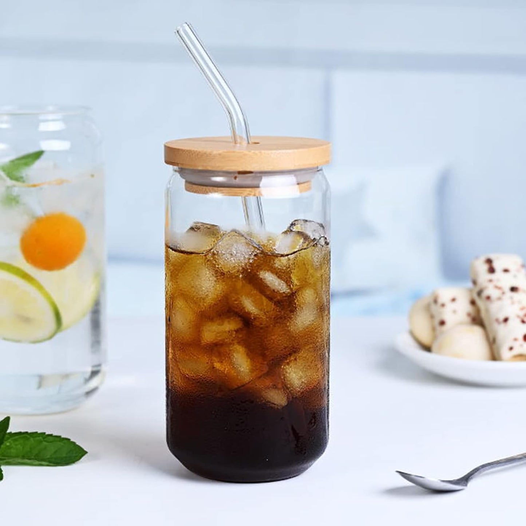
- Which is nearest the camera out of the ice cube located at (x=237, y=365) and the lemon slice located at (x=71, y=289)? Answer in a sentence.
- Between the lemon slice located at (x=71, y=289) and the ice cube located at (x=237, y=365), the nearer to the camera turns out to be the ice cube.
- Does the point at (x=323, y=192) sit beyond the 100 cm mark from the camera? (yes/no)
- no
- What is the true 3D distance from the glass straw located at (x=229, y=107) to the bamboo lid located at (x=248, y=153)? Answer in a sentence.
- From the glass straw located at (x=229, y=107) to the bamboo lid located at (x=248, y=153) it is 4.8 cm.
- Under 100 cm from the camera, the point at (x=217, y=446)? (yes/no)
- yes
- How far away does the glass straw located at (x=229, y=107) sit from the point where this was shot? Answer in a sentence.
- The glass straw located at (x=229, y=107) lies at roughly 64.5 cm from the camera.
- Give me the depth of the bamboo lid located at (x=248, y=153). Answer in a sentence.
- In this image, the depth of the bamboo lid located at (x=248, y=153) is roughly 60.4 cm.
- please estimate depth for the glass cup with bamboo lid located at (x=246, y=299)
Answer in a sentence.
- The camera is separated from the glass cup with bamboo lid located at (x=246, y=299) by 62.1 cm.
